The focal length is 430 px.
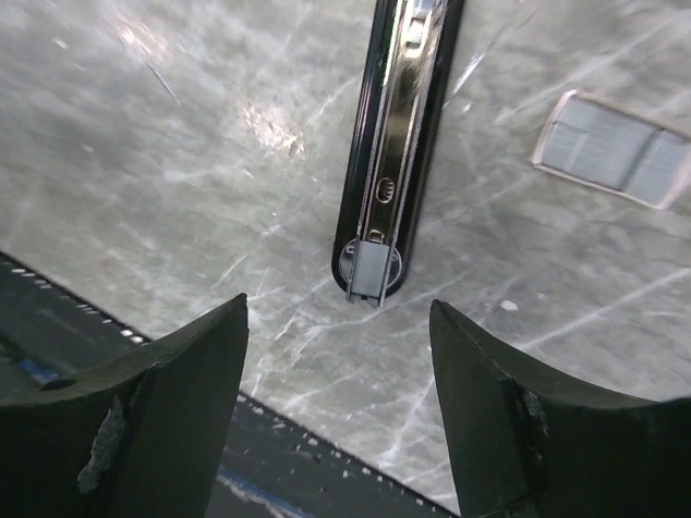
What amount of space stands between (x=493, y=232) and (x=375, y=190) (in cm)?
5.9

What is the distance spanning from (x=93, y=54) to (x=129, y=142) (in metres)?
0.038

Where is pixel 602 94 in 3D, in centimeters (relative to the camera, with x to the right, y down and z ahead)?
(10.2, -6.6, 16.7)

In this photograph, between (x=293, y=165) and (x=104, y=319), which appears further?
(x=104, y=319)

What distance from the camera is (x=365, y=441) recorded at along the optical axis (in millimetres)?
256

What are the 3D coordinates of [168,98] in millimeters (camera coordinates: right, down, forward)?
(-78, -71, 188)

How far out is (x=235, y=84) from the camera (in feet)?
0.598

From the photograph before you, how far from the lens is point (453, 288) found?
20.9 centimetres

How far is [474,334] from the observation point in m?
0.108

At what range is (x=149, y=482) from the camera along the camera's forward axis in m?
0.081

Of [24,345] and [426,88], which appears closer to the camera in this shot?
[426,88]

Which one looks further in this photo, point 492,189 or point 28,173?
point 28,173

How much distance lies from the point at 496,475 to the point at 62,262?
23.6 centimetres

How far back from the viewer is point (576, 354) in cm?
21.6

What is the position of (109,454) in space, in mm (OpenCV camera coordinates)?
(-37, 31, 68)

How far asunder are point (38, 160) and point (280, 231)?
0.122 meters

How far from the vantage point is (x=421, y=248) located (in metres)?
0.203

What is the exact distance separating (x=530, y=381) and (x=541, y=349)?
0.509ft

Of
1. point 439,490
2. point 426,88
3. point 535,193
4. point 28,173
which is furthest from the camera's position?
point 439,490

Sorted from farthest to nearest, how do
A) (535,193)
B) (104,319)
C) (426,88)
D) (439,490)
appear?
1. (439,490)
2. (104,319)
3. (535,193)
4. (426,88)

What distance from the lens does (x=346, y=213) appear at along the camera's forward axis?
196 millimetres

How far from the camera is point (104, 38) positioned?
7.12 inches

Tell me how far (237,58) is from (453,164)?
102 mm
